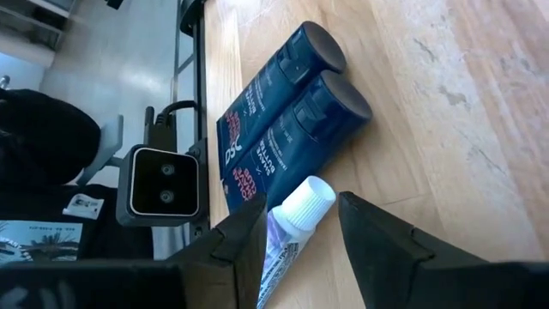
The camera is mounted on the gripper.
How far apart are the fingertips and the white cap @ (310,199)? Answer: 0.2 inches
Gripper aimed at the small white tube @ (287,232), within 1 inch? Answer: yes
